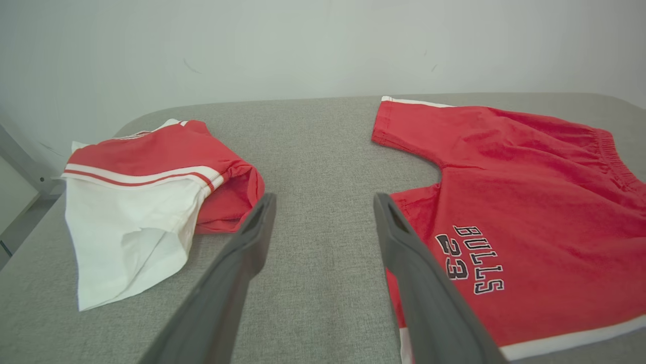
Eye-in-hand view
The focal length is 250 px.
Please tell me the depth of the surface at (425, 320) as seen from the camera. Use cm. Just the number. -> 6.0
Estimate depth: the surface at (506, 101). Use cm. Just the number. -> 43.1
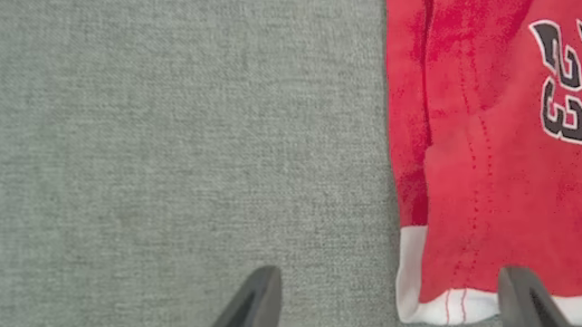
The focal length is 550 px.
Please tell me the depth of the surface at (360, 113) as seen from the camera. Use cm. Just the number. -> 16.2
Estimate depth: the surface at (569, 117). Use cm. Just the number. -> 16.1
